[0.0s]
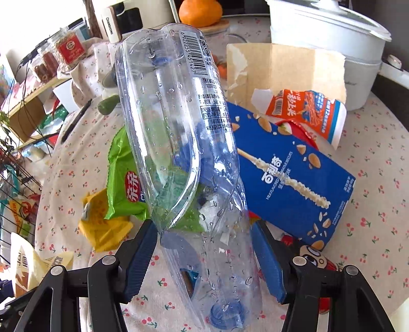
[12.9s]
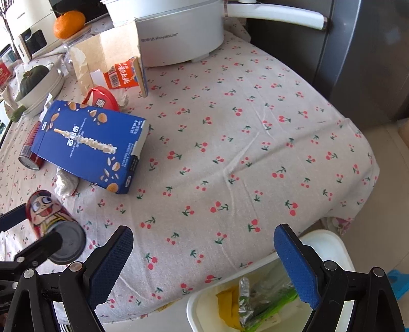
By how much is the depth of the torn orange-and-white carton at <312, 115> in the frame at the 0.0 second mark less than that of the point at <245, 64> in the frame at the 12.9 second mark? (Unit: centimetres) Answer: 4.7 centimeters
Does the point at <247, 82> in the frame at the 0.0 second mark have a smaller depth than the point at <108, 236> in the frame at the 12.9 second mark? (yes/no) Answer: no
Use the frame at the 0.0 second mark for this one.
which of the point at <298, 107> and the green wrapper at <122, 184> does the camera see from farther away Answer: the point at <298, 107>
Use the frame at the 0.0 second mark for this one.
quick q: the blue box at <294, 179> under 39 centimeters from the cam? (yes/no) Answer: yes
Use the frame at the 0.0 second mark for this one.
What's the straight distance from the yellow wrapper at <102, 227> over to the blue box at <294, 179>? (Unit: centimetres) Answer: approx. 23.5 centimeters
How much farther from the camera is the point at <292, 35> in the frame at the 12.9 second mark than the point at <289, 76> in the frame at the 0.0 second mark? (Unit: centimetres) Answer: 11.5 centimeters
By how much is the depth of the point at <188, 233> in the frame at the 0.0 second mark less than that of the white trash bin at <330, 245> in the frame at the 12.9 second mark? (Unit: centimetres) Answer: 9.4 centimeters
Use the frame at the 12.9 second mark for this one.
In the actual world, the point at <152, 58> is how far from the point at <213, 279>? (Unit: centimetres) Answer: approx. 34.2 centimeters
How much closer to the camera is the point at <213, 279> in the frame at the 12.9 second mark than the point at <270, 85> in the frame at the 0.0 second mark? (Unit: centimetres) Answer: 9.1 centimeters
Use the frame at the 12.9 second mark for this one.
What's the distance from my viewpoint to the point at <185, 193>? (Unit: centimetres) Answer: approx. 18.5 centimeters
